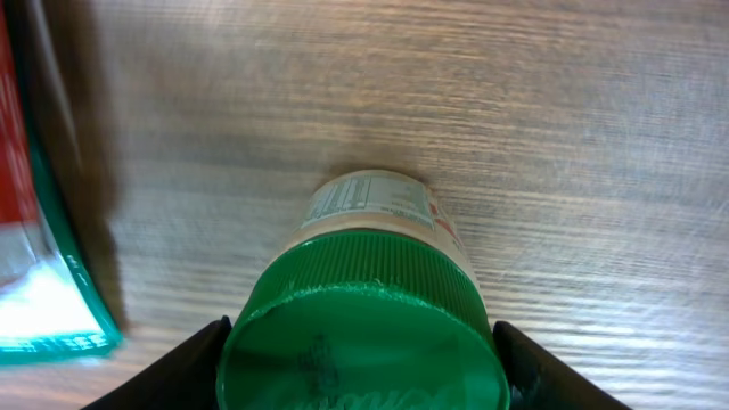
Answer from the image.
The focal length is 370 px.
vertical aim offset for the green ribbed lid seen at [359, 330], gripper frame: Up: 2 cm.
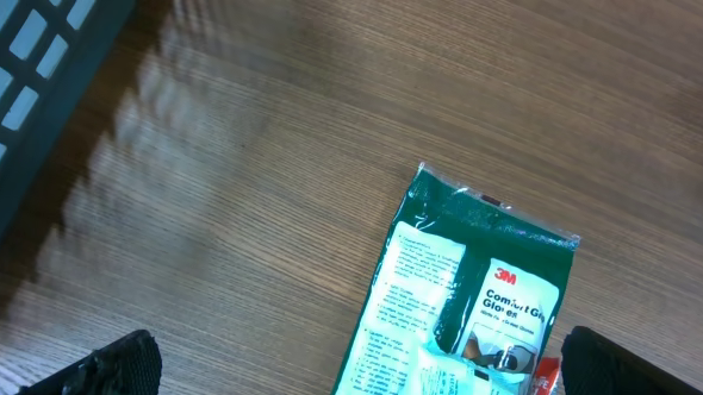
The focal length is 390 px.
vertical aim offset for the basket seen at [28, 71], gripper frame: Up: 5 cm.
